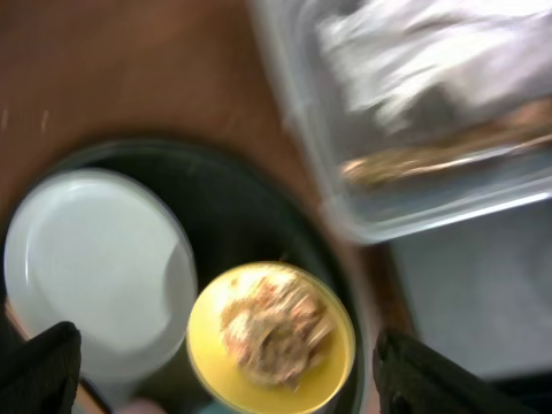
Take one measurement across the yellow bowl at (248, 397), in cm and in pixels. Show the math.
Real size ≈ 12.4 cm
Opposite edges: (188, 338), (354, 338)
Size in the image = 354 - 188 = 166 px
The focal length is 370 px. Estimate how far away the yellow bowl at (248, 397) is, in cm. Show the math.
Depth = focal length × real size / size in the image = 370 × 12.4 / 166 = 27.6 cm
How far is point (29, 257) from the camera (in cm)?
35.2
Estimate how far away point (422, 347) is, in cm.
7.7
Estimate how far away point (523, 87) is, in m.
0.241
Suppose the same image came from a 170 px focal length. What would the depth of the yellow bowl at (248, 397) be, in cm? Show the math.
Depth = focal length × real size / size in the image = 170 × 12.4 / 166 = 12.7 cm
